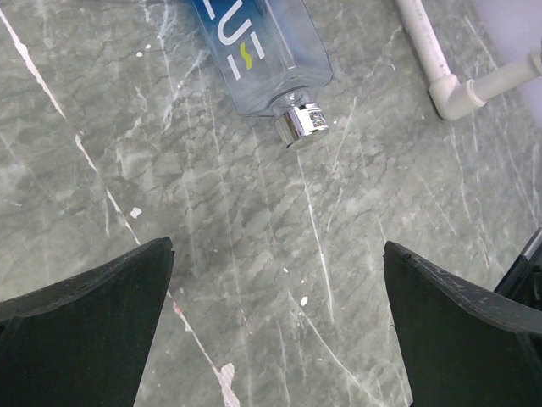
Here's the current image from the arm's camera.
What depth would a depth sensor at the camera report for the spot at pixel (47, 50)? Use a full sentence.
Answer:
The range from the camera to the spot at pixel (47, 50) is 25.2 centimetres.
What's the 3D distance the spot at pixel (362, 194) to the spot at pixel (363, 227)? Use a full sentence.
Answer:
The Euclidean distance from the spot at pixel (362, 194) to the spot at pixel (363, 227) measures 3.2 centimetres.
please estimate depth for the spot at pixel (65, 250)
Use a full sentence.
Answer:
The depth at the spot at pixel (65, 250) is 22.7 centimetres.
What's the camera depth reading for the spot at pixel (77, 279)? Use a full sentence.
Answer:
The range from the camera to the spot at pixel (77, 279) is 10.1 centimetres.
